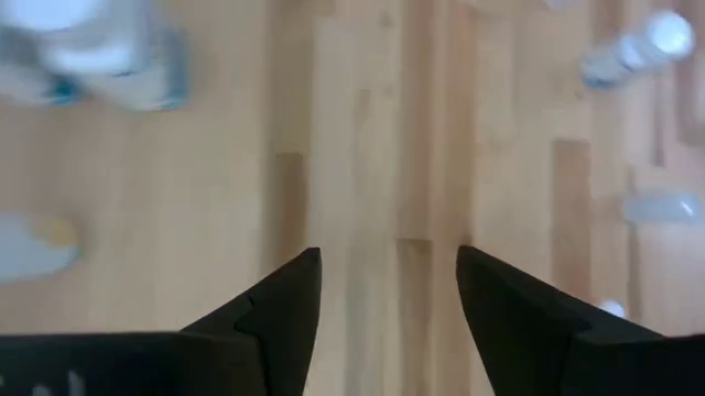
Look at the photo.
The depth of the spot at pixel (304, 97) is 37.2 cm.
The depth of the spot at pixel (111, 229) is 34.9 cm.
The depth of the spot at pixel (1, 141) is 31.6 cm.
The depth of the spot at pixel (430, 264) is 37.3 cm.
The depth of the spot at pixel (332, 344) is 36.0 cm.
